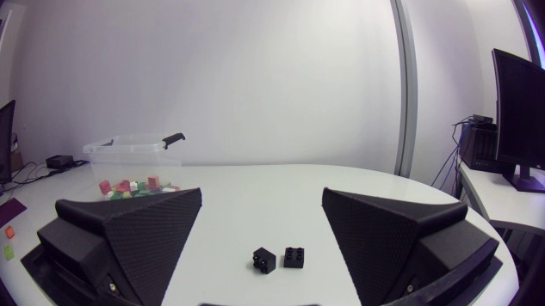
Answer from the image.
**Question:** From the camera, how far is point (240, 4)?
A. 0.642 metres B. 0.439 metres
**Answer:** A

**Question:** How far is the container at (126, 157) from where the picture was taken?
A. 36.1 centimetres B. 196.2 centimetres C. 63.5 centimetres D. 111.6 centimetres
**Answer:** A

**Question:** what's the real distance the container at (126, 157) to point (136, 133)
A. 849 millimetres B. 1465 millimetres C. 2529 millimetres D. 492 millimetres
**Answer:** D

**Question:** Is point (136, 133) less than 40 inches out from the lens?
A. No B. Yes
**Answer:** B

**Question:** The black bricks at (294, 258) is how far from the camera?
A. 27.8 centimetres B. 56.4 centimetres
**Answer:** A

